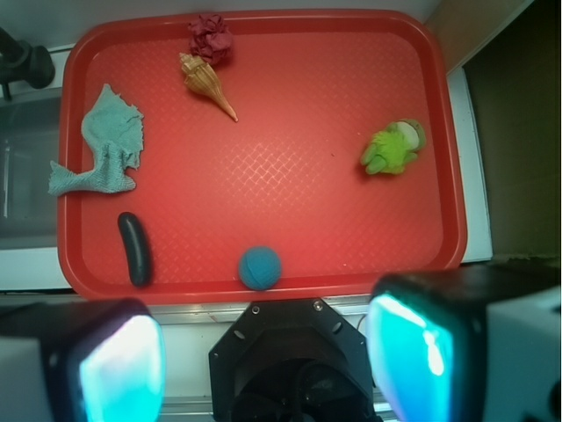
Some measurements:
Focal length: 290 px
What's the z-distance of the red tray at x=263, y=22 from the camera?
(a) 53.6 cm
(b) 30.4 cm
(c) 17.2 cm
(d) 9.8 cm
b
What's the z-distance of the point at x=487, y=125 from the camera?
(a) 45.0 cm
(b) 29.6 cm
b
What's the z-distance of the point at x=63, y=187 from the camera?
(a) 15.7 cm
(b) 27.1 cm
b
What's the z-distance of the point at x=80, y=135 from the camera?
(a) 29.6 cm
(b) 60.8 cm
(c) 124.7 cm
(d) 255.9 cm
a
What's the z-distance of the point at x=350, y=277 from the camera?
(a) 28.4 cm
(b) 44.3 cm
a
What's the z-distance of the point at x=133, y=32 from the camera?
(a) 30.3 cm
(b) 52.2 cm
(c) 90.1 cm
a
